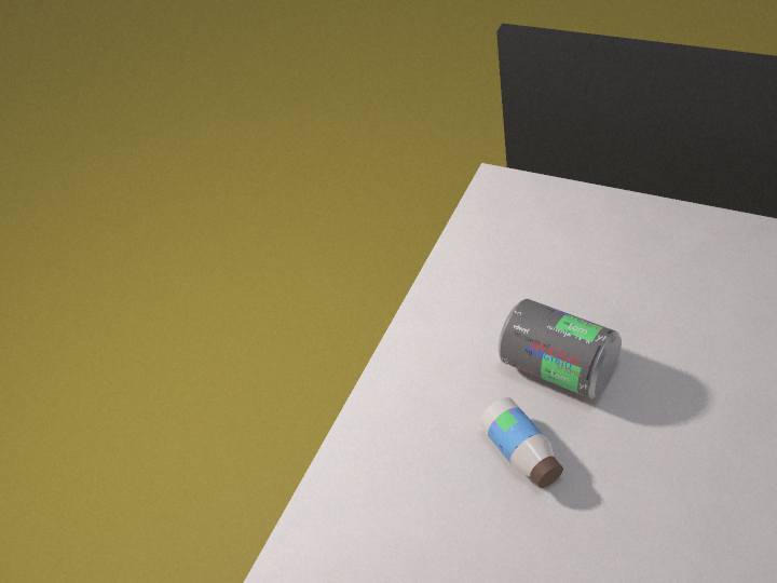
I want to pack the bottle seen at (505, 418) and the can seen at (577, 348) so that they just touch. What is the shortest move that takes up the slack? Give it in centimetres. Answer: 3.8 centimetres
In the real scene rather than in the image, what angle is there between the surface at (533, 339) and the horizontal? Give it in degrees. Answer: 36 deg
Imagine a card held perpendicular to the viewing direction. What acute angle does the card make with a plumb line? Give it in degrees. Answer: 49 deg
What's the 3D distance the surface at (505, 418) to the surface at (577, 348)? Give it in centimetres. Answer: 10.1 centimetres
